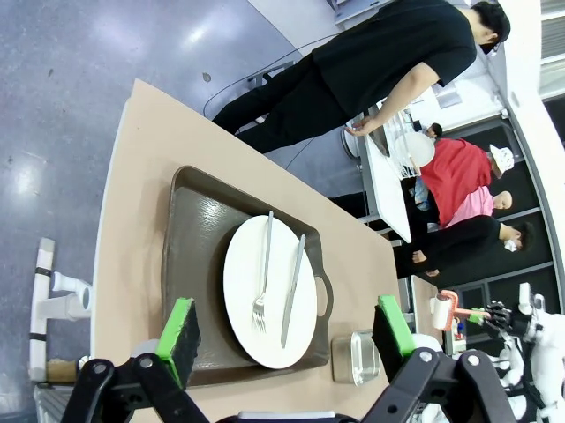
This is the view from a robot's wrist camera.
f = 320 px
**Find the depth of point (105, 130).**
About 1.233 m.

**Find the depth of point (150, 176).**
About 0.397 m.

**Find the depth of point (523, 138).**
About 3.178 m.

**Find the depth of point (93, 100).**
About 1.199 m.

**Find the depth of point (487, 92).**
About 3.462 m.

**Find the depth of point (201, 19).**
About 2.005 m.

